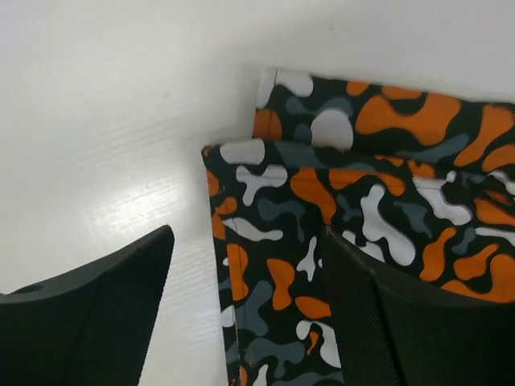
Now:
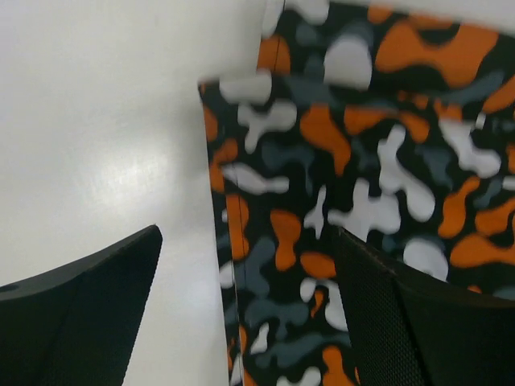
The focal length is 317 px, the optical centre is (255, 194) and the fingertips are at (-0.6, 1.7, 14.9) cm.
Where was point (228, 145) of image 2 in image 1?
[228, 199]
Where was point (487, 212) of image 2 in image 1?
[465, 258]
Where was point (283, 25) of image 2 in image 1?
[274, 98]
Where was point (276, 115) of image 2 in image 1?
[270, 173]
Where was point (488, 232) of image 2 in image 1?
[466, 276]
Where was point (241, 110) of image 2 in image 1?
[239, 169]
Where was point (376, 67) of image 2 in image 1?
[356, 132]
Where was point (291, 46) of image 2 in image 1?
[282, 115]
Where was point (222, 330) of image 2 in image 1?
[224, 369]
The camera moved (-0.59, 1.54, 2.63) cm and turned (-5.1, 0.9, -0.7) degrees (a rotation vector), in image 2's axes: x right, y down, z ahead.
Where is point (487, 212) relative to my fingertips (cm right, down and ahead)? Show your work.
Same point in image 1: (465, 258)
Lens distortion: small
Corrected for the turn = (465, 258) rotated by (5.1, -0.9, 0.7) degrees = (454, 231)
Shift in x = 454 − 487 = -33 px
Pixels from centre = 454 − 255 = 199 px
Depth = (focal length × move right − pixels from centre × move ahead) / shift = (317 × (-0.59) − 199 × 2.63) / (-33) = (-187.03 − 523.37) / (-33) = -710.4 / (-33) = 21.5 cm
Right of the camera ≈ 16.0 cm
Down from the camera ≈ 1.3 cm
From the fingertips = (right, down, depth) − fingertips = (16.0, 1.3, 21.5) − (-0.6, 1.7, 14.9) = (16.6, -0.4, 6.6) cm
Would closing now pinch that exact spot? no
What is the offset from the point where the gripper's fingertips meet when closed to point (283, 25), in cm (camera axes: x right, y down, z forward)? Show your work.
Same point in image 1: (274, 98)
Lens distortion: small
Corrected for the turn = (274, 98) rotated by (5.1, -0.9, 0.7) degrees = (271, 67)
Shift in y = 67 − 25 = 42 px
Pixels from centre = 67 − 194 = -127 px
Depth = (focal length × move down − pixels from centre × move ahead) / shift = (317 × 1.54 − (-127) × 2.63) / 42 = (488.18 − (-334.01)) / 42 = 822.19 / 42 = 19.6 cm
Right of the camera = (x − centre x) × depth / focal length = (283 − 255) × 19.6 / 317 = 1.7 cm
Down from the camera = (y − centre y) × depth / focal length = (25 − 194) × 19.6 / 317 = -10.4 cm
From the fingertips = (right, down, depth) − fingertips = (1.7, -10.4, 19.6) − (-0.6, 1.7, 14.9) = (2.3, -12.1, 4.7) cm
Would closing now pinch that exact spot? no
